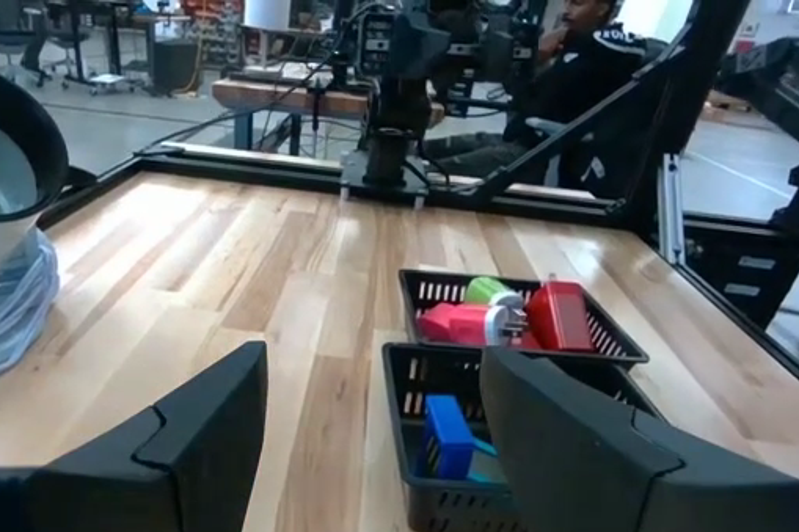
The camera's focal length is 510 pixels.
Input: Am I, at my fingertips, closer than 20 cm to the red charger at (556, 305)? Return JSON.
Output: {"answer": false}
